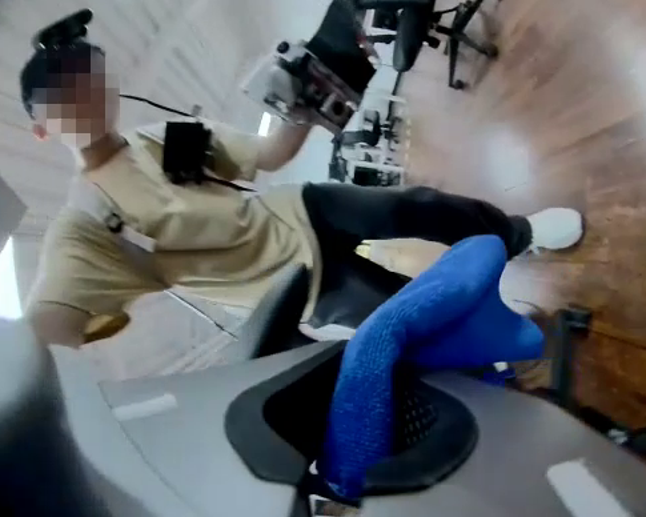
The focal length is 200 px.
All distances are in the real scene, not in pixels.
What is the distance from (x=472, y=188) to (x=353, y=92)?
0.929m

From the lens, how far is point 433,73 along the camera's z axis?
124.8 centimetres

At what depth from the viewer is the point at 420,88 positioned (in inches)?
64.91

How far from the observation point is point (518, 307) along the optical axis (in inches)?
18.99

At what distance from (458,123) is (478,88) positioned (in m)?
0.264

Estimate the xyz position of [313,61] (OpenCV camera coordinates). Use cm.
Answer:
(-2.1, -23.7, 18.3)

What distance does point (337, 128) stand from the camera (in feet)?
0.823

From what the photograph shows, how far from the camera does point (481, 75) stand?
23.11 inches

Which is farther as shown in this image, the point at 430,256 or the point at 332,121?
the point at 430,256

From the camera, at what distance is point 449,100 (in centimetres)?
98.9

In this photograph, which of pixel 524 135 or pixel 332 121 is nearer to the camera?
pixel 332 121

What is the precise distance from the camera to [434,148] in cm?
129.3

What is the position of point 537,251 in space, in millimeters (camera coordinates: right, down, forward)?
(620, -9, 389)

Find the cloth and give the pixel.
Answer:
[416, 328]

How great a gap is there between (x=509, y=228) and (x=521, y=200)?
0.792 ft

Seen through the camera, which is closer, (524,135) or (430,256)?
(524,135)

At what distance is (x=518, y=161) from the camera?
0.464m

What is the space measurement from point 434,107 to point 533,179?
4.474 feet
